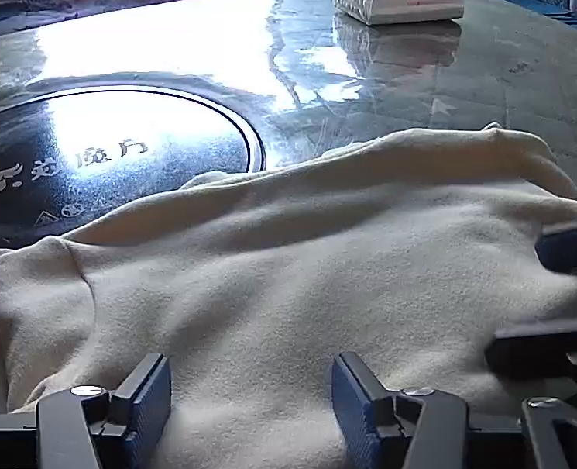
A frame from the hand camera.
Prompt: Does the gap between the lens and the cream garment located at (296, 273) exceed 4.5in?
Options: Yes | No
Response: Yes

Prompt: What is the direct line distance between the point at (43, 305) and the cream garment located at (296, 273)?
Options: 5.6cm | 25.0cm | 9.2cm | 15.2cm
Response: 9.2cm

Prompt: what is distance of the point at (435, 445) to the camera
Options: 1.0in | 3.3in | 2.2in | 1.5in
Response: 3.3in

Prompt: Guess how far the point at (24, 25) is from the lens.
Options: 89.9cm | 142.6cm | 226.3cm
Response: 142.6cm

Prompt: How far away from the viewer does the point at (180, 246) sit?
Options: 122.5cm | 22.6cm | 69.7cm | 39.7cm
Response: 22.6cm

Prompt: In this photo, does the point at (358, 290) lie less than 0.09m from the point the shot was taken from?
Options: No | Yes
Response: No

